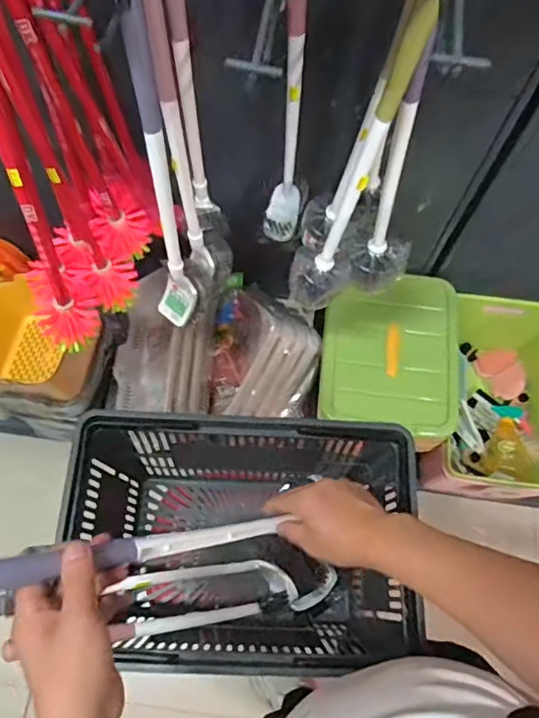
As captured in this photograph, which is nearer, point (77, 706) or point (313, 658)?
point (77, 706)

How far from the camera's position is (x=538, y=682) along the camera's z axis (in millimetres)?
342

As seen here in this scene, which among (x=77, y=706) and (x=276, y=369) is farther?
(x=276, y=369)

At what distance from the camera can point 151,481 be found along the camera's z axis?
3.115ft

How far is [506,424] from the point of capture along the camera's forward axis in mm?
1266

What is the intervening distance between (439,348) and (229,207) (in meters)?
0.526

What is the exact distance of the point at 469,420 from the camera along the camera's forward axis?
1260 mm

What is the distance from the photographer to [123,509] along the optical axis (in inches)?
34.22

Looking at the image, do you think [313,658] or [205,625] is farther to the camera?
[205,625]

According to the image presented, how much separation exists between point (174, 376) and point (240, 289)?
0.281 meters

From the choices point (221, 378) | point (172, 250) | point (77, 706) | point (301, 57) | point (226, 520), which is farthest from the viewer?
point (221, 378)

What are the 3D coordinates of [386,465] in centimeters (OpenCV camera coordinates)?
(18.9, 17.3, 84.7)

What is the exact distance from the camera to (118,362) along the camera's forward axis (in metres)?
1.243

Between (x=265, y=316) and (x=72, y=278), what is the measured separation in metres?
0.397

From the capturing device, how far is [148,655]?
0.640m

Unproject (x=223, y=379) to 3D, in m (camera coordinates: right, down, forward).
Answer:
(-0.101, 0.046, 1.160)

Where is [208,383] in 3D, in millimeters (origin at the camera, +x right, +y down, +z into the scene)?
(-132, 55, 1157)

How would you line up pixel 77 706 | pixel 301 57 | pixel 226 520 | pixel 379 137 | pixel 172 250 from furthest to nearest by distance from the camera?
1. pixel 226 520
2. pixel 172 250
3. pixel 301 57
4. pixel 379 137
5. pixel 77 706

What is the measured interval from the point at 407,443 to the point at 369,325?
0.421 m

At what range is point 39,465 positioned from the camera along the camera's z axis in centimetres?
164.2

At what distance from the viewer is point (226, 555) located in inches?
30.13

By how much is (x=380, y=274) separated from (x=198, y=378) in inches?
17.76

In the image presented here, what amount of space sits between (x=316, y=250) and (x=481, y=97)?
33.0cm
